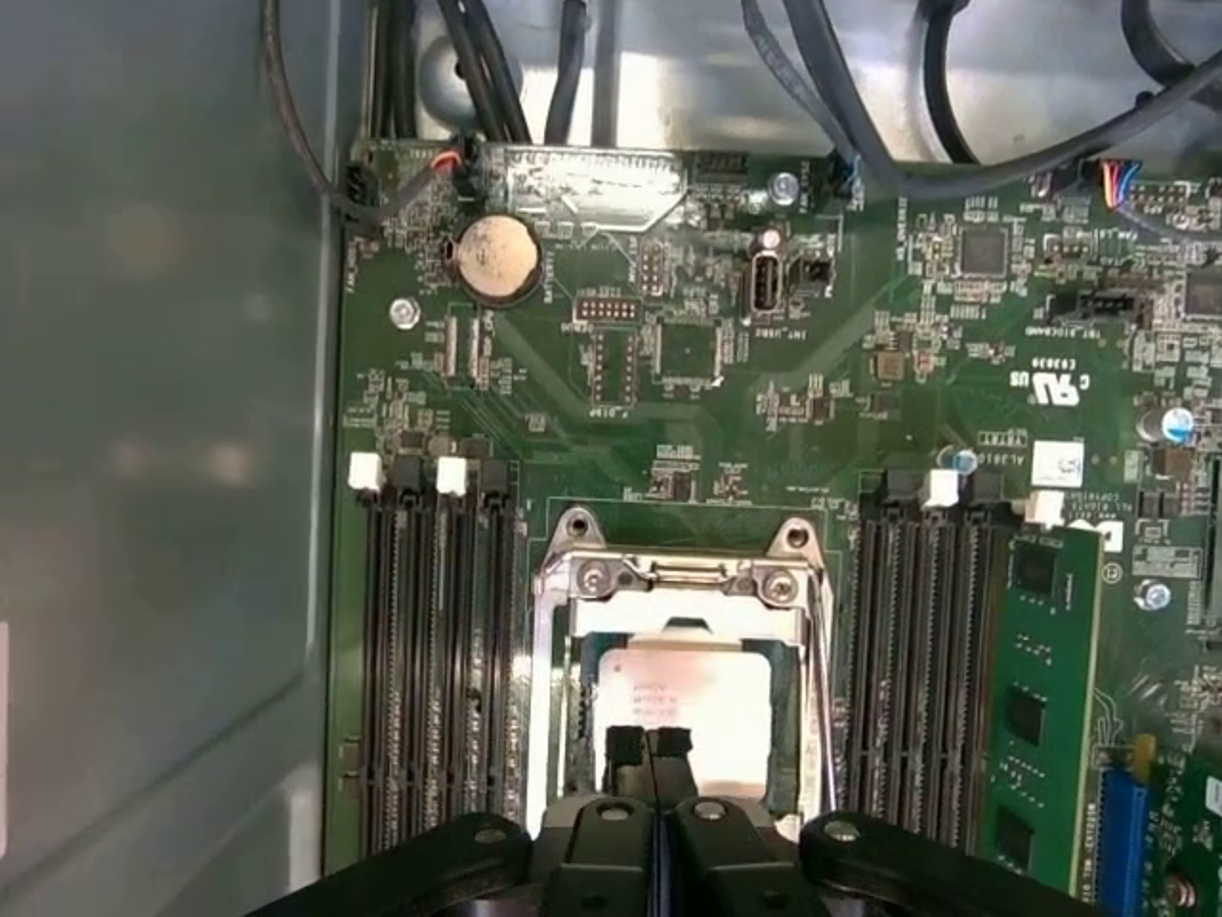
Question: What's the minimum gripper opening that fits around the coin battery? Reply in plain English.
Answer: I'd estimate 2.3 cm.

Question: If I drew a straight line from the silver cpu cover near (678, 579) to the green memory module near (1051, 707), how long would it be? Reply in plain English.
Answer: 8.8 cm

